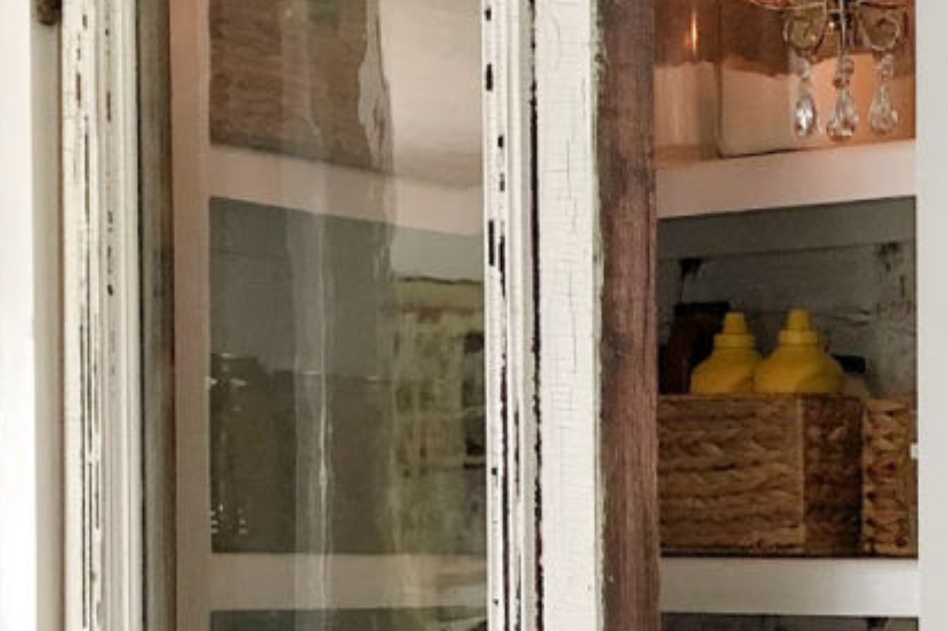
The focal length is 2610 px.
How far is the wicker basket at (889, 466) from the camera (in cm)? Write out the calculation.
Endpoints: (889, 396), (889, 558)
Real size ~ 12.0 cm
Apparent size = 558 - 396 = 162 px
Depth = focal length * real size / apparent size = 2610 * 12.0 / 162 = 193.3 cm
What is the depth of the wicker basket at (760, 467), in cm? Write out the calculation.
Endpoints: (657, 475), (861, 475)
Real size ~ 15.1 cm
Apparent size = 861 - 657 = 204 px
Depth = focal length * real size / apparent size = 2610 * 15.1 / 204 = 193.2 cm
